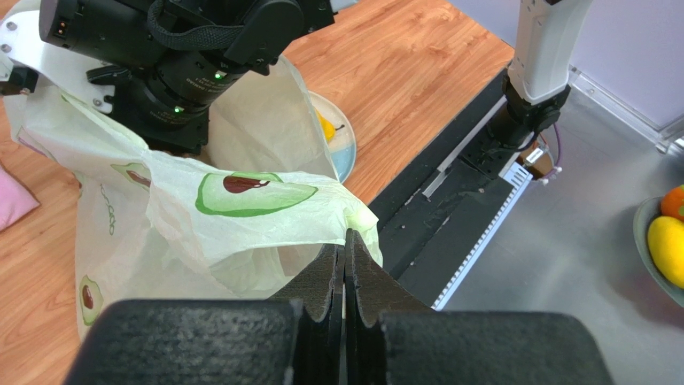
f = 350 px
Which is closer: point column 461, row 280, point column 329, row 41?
That would be point column 461, row 280.
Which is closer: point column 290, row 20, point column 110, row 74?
That would be point column 290, row 20.
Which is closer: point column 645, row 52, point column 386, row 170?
That would be point column 386, row 170.
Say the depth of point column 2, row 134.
About 450 mm.
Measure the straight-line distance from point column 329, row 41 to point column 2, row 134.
It's about 503 mm.
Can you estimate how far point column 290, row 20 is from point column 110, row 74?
~162 mm
